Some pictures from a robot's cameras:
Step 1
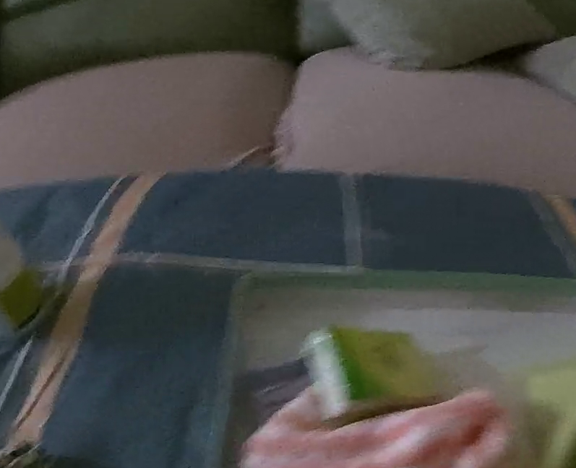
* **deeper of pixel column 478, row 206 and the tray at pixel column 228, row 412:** pixel column 478, row 206
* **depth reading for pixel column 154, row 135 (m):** 0.556
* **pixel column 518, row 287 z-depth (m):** 0.273
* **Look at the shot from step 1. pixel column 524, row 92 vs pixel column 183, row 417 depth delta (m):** 0.402
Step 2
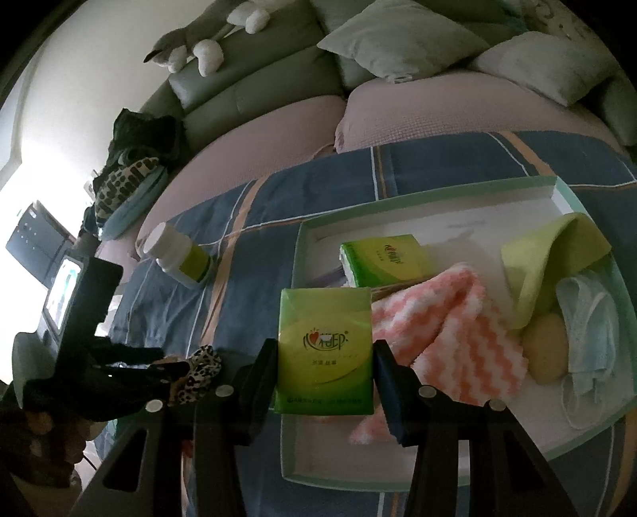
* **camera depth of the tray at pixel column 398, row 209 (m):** 0.221
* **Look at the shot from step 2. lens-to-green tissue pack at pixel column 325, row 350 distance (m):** 0.107
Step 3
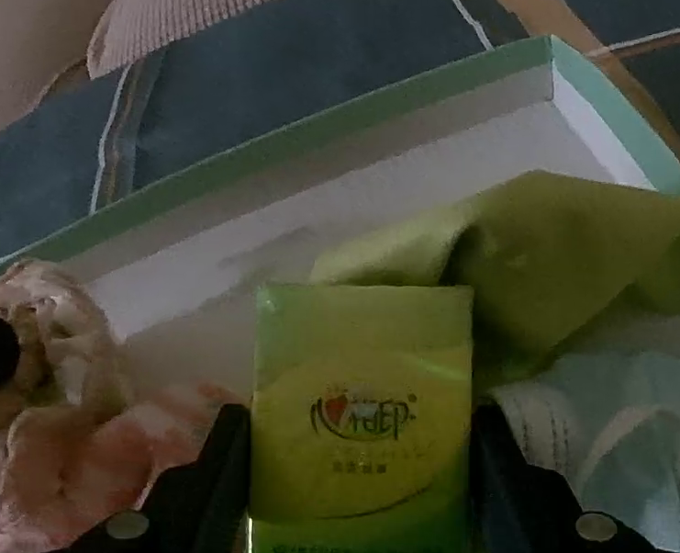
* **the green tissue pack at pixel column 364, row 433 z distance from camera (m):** 0.108
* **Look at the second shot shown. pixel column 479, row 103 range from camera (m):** 0.311
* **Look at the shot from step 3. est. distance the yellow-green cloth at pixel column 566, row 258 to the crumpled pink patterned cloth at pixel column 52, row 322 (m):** 0.135
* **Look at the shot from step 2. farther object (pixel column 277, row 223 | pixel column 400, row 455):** pixel column 277, row 223
